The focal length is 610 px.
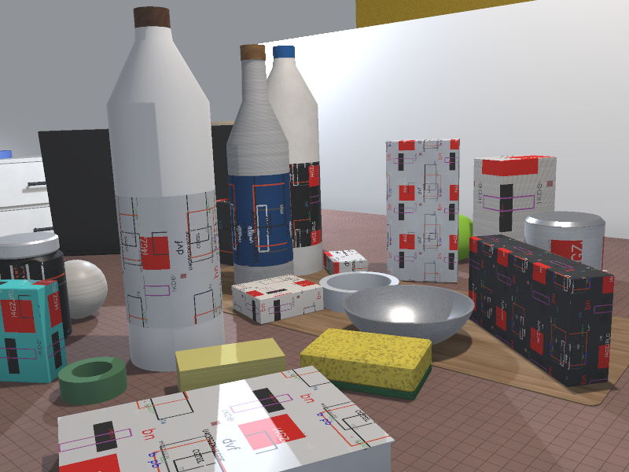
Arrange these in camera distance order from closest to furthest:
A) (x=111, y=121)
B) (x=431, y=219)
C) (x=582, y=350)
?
(x=582, y=350)
(x=111, y=121)
(x=431, y=219)

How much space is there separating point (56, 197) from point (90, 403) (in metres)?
0.609

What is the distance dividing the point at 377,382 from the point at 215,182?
0.597m

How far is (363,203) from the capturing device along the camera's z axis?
1374 millimetres

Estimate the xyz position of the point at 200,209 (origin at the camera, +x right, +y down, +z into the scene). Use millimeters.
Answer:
(-99, -23, 525)

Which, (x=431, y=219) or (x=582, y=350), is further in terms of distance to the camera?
(x=431, y=219)

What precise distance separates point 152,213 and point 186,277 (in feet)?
0.205

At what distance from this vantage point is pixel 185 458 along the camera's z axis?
349 mm

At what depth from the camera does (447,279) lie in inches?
30.77

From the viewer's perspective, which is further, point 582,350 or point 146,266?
point 146,266

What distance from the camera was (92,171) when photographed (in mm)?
986

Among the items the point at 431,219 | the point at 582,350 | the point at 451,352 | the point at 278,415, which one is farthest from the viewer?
the point at 431,219

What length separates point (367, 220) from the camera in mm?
1276

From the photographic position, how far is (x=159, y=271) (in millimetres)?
518

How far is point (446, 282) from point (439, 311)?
167 millimetres

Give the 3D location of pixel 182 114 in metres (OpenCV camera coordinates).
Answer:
(-0.110, -0.101, 0.502)

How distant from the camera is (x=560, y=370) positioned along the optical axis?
48.2 centimetres

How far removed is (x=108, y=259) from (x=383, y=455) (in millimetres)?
744

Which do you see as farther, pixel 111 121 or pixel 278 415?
pixel 111 121

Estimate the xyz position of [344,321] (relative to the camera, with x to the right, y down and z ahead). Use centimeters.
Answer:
(3.2, 9.1, 64.8)

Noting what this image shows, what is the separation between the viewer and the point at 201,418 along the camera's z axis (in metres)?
0.395

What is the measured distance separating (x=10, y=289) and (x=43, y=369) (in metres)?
0.073

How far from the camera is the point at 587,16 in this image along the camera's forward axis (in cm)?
99.6
